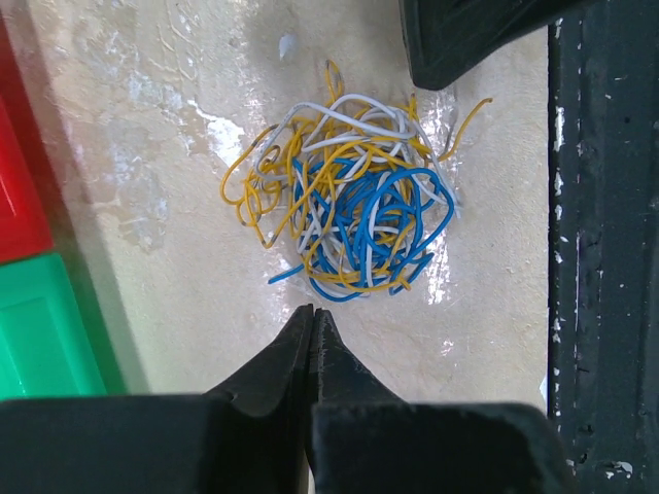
> Based on this wrist cam shot, is the red plastic bin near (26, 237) left of where the TCP is now? (yes/no)
yes
> Suppose you drive the end effector forward by 6.2 centimeters. Would you still come up short of the red plastic bin? (yes/no)
no
